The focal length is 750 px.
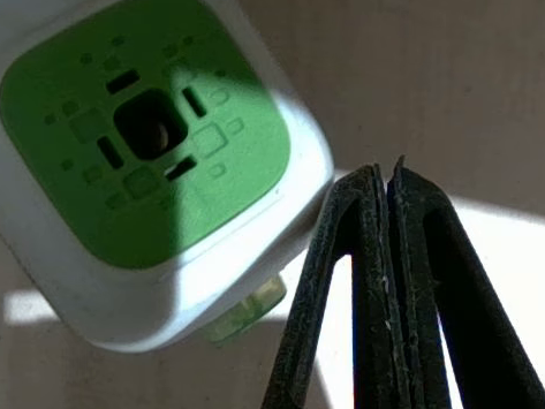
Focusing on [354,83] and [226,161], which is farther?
[354,83]

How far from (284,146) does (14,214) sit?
0.040 meters

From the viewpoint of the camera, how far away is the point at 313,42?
0.681 ft

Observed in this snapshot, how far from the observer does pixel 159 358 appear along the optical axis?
7.50 inches

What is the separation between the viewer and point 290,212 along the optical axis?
0.115 meters

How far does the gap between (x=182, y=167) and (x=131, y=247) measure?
1.3 centimetres

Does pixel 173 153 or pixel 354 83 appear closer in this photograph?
pixel 173 153

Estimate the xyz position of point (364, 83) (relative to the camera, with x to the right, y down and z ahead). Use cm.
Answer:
(2.6, -3.4, 21.1)

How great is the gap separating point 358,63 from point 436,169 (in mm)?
38

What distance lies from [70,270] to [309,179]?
0.038m

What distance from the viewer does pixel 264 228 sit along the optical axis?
0.113 metres

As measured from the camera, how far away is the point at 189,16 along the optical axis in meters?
0.112

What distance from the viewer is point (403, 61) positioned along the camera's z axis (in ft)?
0.703

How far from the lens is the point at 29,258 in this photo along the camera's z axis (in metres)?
0.106

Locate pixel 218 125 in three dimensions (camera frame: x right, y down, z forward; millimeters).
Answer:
(-8, -12, 111)

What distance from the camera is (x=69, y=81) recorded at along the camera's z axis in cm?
10.6

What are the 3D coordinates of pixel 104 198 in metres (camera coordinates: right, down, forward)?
(-0.023, -0.001, 0.106)

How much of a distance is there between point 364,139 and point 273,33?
0.126 ft

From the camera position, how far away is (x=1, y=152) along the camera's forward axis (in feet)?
0.343

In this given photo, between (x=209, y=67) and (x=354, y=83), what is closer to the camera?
(x=209, y=67)

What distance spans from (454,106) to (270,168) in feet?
0.393
